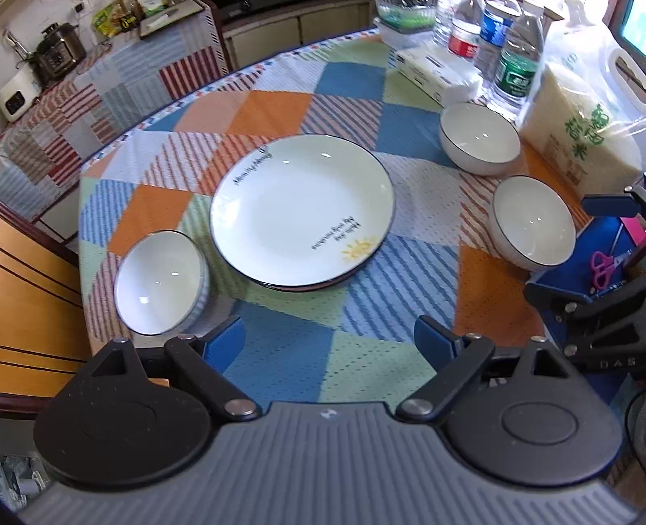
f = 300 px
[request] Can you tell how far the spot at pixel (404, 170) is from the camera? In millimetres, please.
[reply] It's roughly 393 millimetres from the lens.
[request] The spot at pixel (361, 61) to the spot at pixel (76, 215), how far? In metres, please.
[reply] I get 1.583 metres.
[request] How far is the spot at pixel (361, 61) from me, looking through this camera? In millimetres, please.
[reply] 531 millimetres.
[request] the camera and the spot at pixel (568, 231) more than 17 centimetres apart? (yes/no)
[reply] Yes.
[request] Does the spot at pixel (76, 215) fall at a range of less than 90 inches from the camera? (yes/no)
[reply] Yes.
